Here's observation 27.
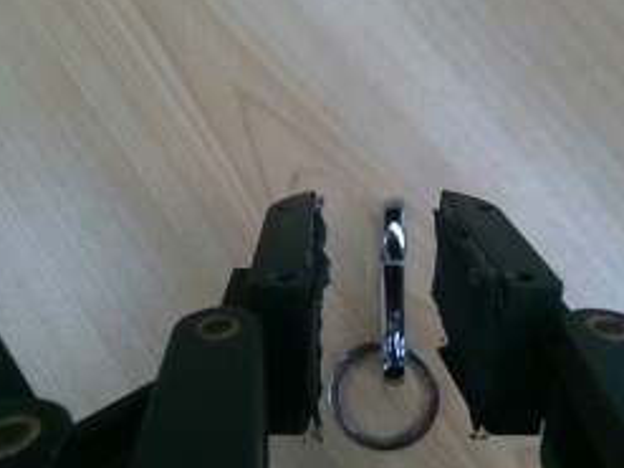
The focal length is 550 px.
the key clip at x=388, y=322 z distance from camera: 15.3 centimeters.
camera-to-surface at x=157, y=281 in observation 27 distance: 16.4 centimeters.
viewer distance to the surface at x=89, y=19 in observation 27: 17.3 centimeters.
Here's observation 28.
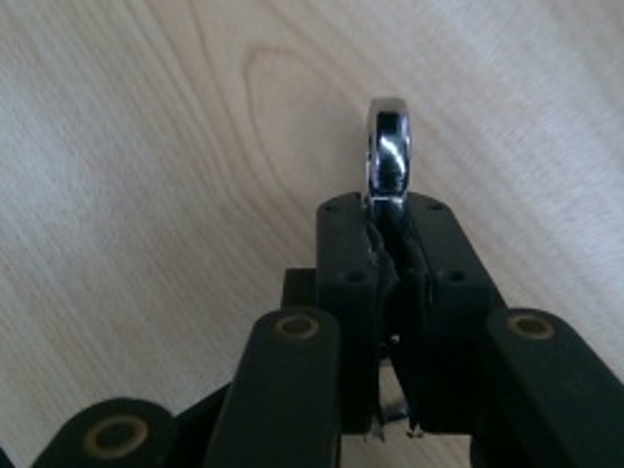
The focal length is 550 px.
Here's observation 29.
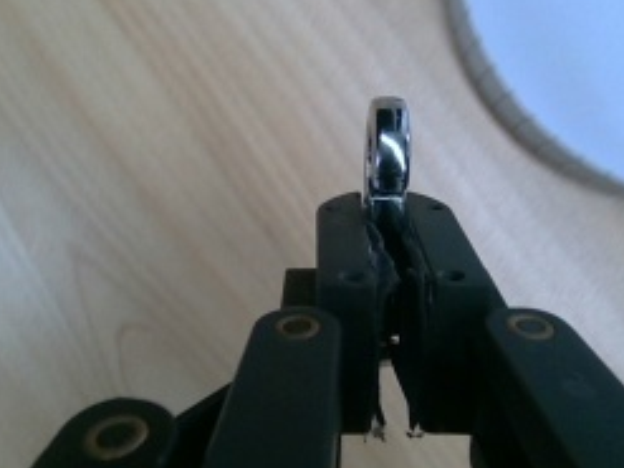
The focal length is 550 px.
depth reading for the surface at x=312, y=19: 18.5 centimeters.
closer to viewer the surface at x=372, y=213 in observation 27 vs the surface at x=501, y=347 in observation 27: The surface at x=501, y=347 in observation 27.
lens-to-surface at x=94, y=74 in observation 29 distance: 18.7 centimeters.
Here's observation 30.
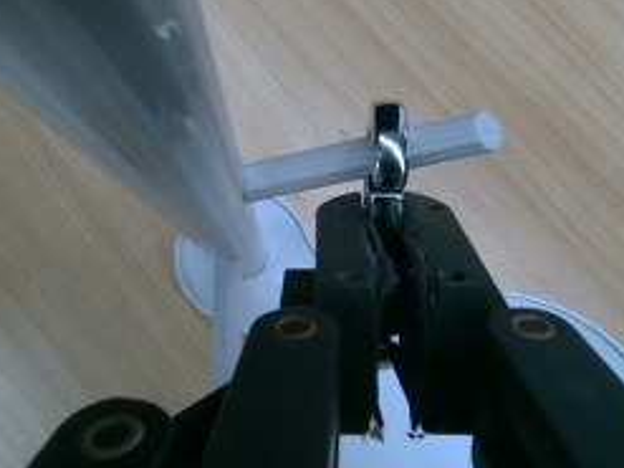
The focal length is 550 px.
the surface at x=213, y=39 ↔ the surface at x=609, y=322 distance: 23.0 centimeters.
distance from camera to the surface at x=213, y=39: 26.4 centimeters.
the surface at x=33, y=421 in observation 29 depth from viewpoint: 18.6 centimeters.
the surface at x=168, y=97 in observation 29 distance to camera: 18.6 centimeters.
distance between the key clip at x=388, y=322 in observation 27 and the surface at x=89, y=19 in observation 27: 13.2 centimeters.
